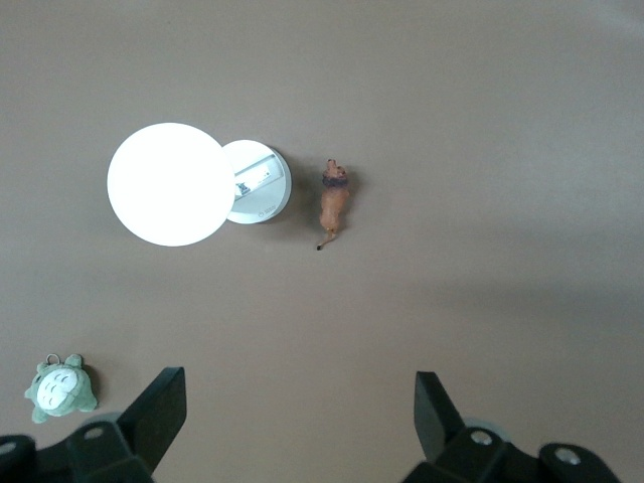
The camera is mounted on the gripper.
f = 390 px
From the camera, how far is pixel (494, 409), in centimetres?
around 57.7 centimetres

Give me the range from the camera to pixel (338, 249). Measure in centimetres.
around 57.9 centimetres

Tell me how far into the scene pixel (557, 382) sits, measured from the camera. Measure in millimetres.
around 560 millimetres

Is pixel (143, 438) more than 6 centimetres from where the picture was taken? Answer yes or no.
yes

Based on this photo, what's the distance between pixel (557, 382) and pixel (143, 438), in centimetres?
around 60.8 centimetres

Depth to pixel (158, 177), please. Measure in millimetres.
around 365 millimetres

